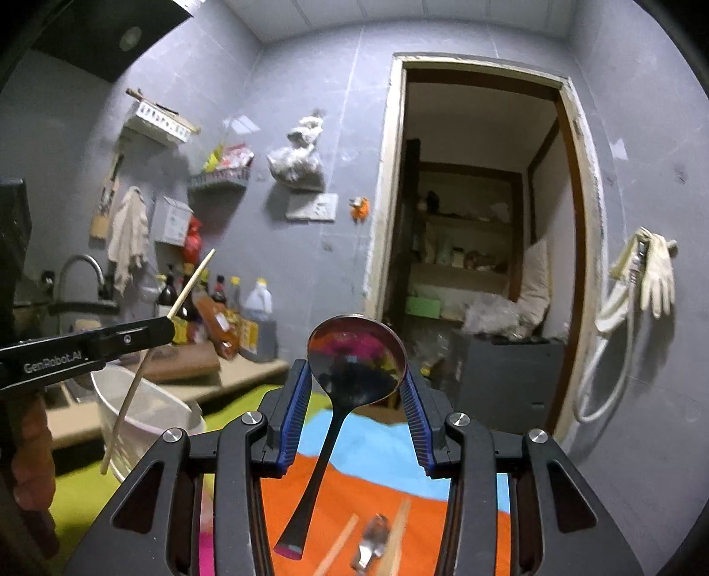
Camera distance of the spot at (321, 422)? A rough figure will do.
~45 cm.

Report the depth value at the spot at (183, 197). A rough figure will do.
~89 cm.

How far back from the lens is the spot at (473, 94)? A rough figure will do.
~122 cm.

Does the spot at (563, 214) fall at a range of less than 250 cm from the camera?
Yep.

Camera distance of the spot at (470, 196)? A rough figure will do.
~192 cm.

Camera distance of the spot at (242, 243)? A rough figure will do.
~92 cm.

